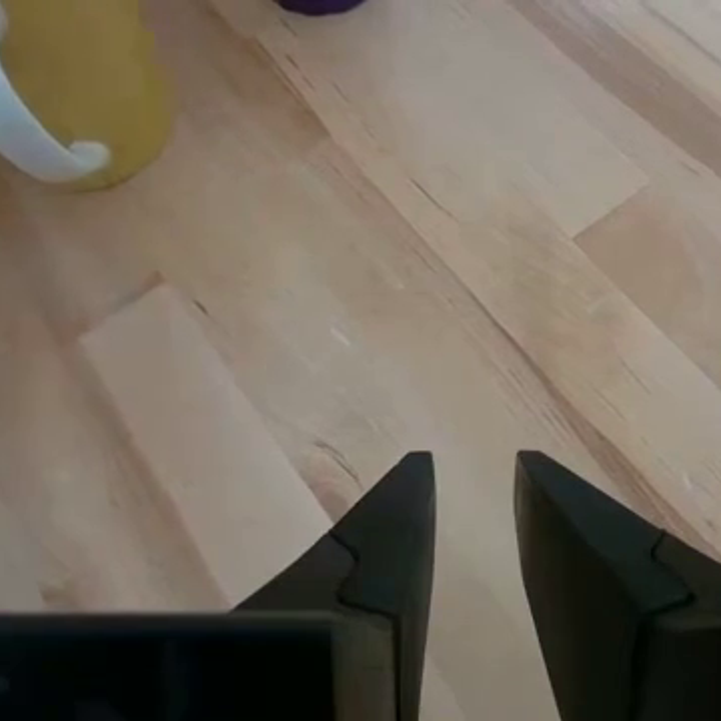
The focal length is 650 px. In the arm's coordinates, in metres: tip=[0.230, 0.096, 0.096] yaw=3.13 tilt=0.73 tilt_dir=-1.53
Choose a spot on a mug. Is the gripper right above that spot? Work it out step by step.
Mug: pixel (37, 69)
Spot straight below the gripper: (470, 547)
Error right in the picture ≈ -0.142 m
Error up in the picture ≈ 0.143 m
Picture right, in the arm's axes = (cos(yaw), sin(yaw)) = (cos(3.13), sin(3.13)) = (-1.000, 0.012)
Picture up, in the arm's axes = (-sin(yaw), cos(yaw)) = (-0.012, -1.000)
Move = error right × picture right + error up × picture up = -0.142 × (-1.000, 0.012) + 0.143 × (-0.012, -1.000) = (0.140, -0.145) m
New position = tip + move = (0.230, 0.096) + (0.140, -0.145) = (0.370, -0.049) m
Length of the move = √(0.140² + (-0.145)²) = 0.202 m
Lined up (within 0.02 m)? 0.202 ≥ 0.02, so no
